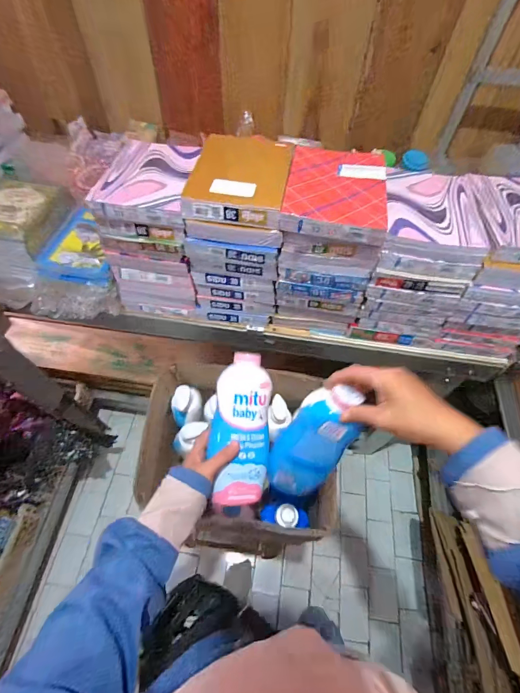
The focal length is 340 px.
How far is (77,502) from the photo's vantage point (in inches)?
48.27

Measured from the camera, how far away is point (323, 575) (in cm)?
118.0

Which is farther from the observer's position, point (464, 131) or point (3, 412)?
point (3, 412)

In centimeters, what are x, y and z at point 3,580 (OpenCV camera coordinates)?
(-70.6, 64.6, 93.5)

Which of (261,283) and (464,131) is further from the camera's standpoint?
(464,131)

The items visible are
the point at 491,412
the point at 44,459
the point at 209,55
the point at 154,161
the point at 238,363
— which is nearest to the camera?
the point at 238,363

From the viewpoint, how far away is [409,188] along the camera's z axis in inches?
23.84

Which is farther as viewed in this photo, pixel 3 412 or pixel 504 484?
pixel 3 412

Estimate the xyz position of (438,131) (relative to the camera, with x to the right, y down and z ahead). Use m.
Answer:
(0.488, -0.588, 0.929)

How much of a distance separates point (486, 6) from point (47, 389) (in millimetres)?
1529

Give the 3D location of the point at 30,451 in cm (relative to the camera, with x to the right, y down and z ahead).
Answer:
(-68.3, 31.1, 101.1)

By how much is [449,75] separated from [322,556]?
148.6 cm

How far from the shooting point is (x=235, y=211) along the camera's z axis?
1.748 feet

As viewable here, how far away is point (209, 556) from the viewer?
116.1 centimetres

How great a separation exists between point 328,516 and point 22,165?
1.470 m

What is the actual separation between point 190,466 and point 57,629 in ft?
0.679

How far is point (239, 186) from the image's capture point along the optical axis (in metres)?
0.551

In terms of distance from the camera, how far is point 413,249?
540mm

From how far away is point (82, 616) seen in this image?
317 millimetres

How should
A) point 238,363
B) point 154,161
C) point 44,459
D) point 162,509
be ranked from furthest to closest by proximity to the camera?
point 44,459 > point 154,161 > point 238,363 > point 162,509

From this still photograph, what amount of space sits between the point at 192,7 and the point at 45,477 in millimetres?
1379

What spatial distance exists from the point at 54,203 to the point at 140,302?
30.8 cm

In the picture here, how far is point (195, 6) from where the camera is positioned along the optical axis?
87.9 centimetres
